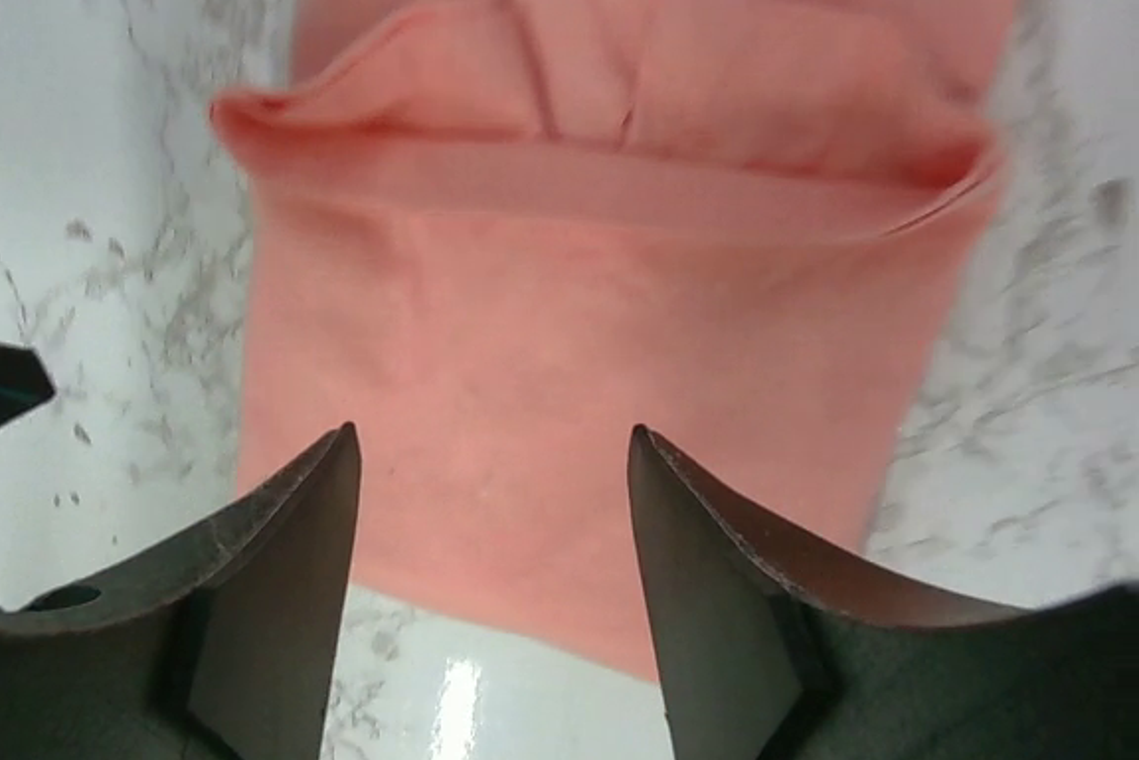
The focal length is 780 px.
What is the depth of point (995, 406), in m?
0.222
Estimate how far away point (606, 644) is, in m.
0.252
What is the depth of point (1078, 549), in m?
0.223
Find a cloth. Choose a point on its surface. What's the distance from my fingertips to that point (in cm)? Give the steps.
Where the fingertips would meet: at (492, 450), depth: about 14.9 cm
Cloth: at (627, 147), depth: about 22.8 cm
Ahead = object depth - fingertip depth = 22.8 - 14.9 = 7.9 cm
Right of the fingertips: about 3.9 cm
Down from the fingertips: about -7.8 cm
Total distance = sqrt(ahead^2 + right^2 + down^2) = sqrt(7.9^2 + 3.9^2 + (-7.8)^2) = 11.8 cm
